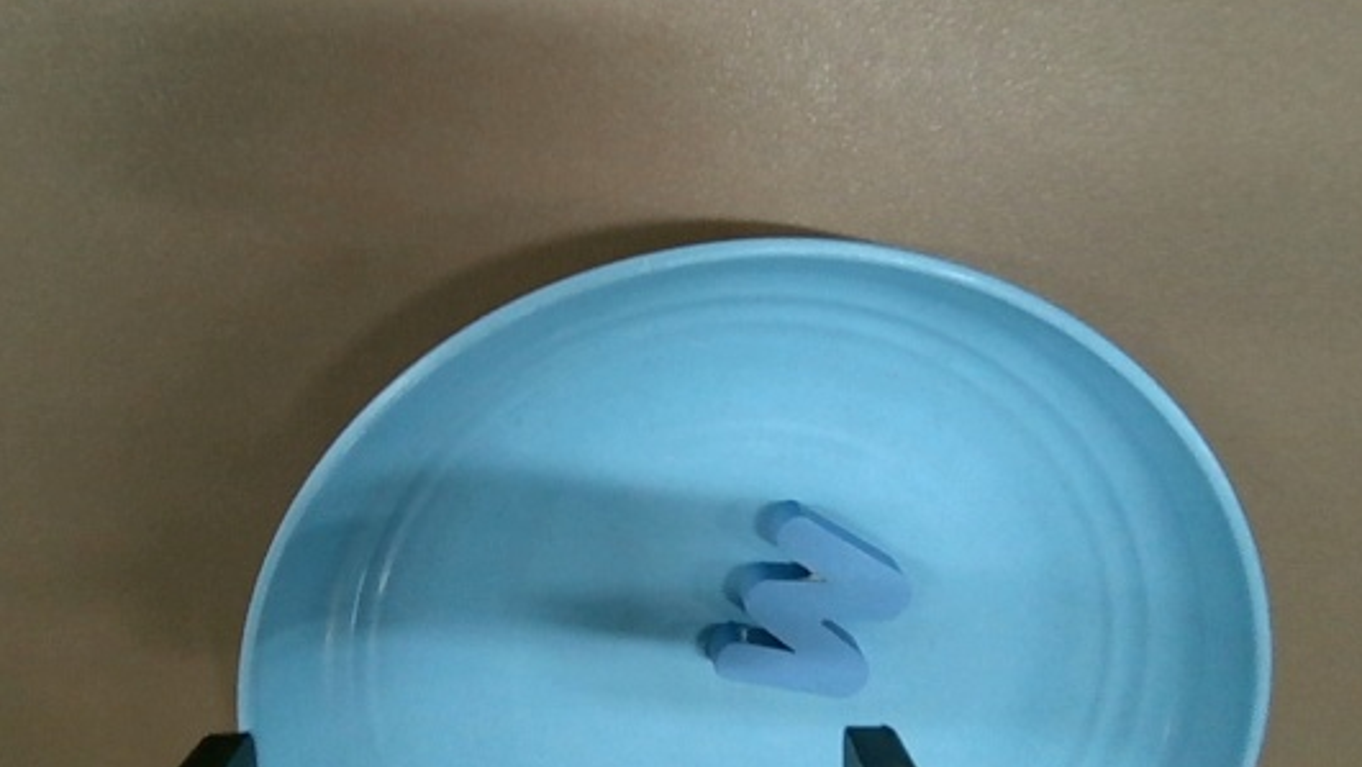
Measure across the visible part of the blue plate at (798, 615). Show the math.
Actual size ≈ 18.5 cm
Edge pixels: (252, 615), (1265, 615)
Size in the image = 1265 − 252 = 1013 px
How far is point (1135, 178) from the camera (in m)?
0.18
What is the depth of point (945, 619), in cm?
20.5
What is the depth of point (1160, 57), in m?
0.18
